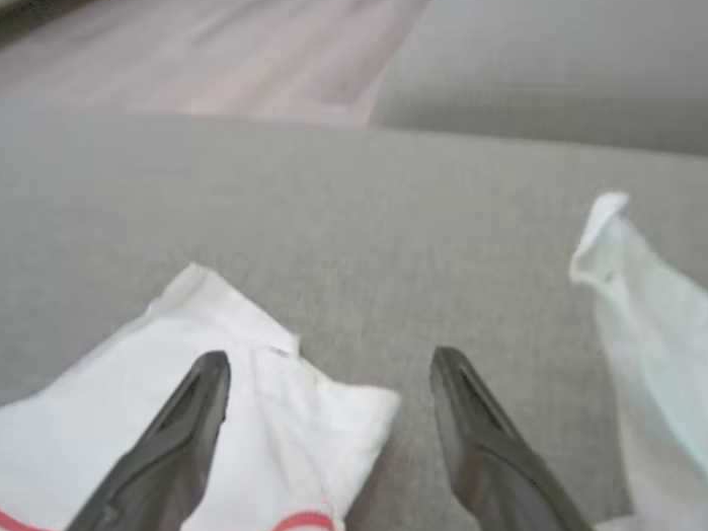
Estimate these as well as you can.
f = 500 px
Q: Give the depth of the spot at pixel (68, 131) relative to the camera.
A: around 15.0 inches
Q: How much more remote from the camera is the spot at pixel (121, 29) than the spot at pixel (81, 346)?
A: around 65.1 inches
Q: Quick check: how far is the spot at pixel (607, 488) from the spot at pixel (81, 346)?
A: around 7.7 inches
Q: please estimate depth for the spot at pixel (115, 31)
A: around 72.3 inches
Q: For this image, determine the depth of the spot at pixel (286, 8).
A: around 72.6 inches
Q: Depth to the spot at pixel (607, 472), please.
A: around 5.6 inches
